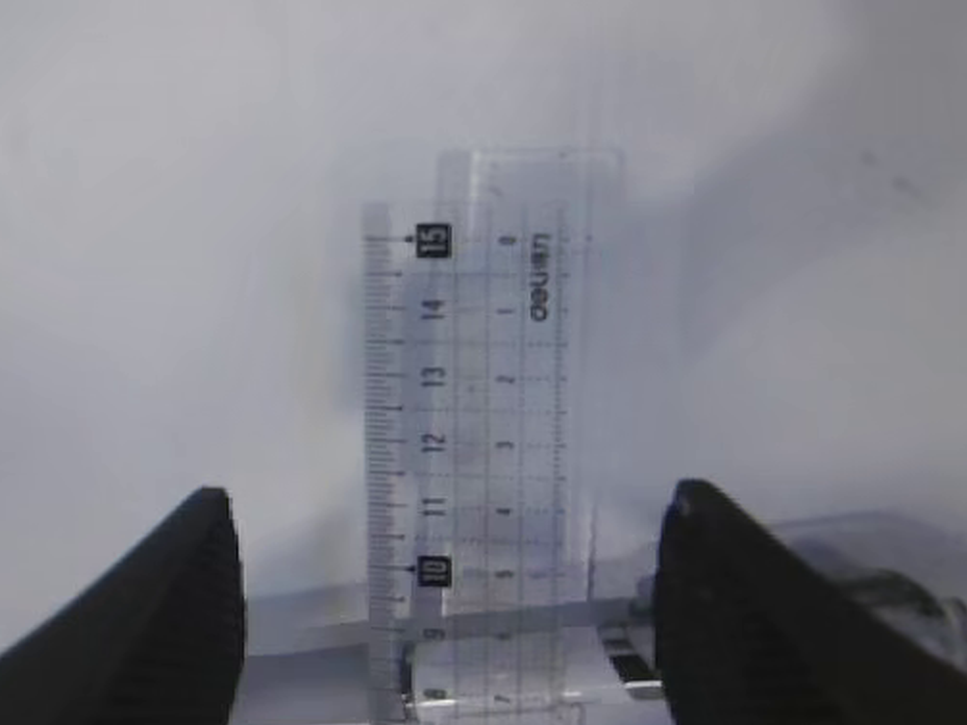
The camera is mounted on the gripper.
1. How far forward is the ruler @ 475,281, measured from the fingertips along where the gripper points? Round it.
1 in
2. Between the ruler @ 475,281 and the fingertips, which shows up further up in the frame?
the ruler @ 475,281
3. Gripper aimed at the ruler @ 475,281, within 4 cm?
yes
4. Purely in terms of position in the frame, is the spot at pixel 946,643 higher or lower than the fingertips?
lower
